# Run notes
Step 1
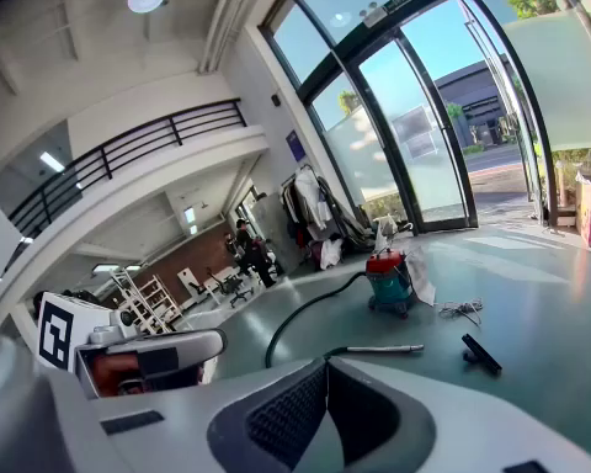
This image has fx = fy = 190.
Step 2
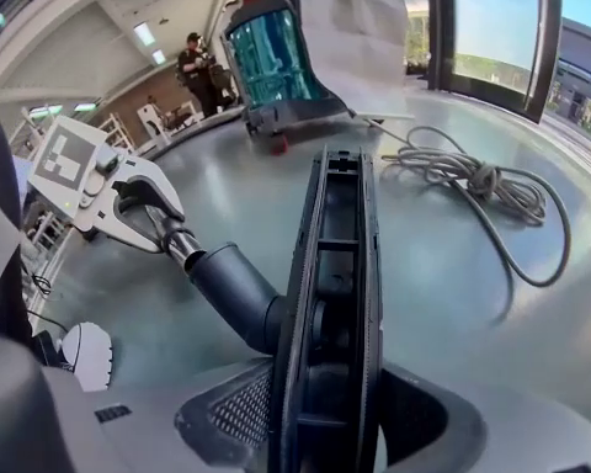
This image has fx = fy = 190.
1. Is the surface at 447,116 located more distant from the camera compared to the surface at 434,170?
yes
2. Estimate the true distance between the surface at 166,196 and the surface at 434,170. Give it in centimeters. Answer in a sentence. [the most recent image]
The segment joining the surface at 166,196 and the surface at 434,170 has a length of 40 cm.
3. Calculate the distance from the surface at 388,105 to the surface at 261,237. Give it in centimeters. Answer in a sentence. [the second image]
The surface at 388,105 and the surface at 261,237 are 38 cm apart.
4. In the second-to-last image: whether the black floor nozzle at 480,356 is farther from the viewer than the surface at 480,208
no
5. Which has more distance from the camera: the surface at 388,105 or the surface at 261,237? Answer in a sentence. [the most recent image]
Given the surface at 261,237 and the surface at 388,105, the farther one from the lens is the surface at 388,105.
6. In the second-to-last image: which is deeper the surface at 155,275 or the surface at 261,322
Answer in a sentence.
Of the surface at 155,275 and the surface at 261,322, the camera is farther from the surface at 155,275.
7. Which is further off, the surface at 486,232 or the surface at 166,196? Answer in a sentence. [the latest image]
Of the surface at 486,232 and the surface at 166,196, the one farther from the camera is the surface at 166,196.
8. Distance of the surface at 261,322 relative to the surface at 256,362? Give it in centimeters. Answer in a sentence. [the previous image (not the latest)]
The real-world distance between the surface at 256,362 and the surface at 261,322 is approximately 74 cm.
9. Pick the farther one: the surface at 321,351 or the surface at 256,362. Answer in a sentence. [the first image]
Between the surface at 321,351 and the surface at 256,362, the object deeper in the scene is the surface at 256,362.
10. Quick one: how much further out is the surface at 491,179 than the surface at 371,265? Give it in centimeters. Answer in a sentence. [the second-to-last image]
Behind the surface at 371,265, at a greater camera distance, sits the surface at 491,179, by 57 cm.
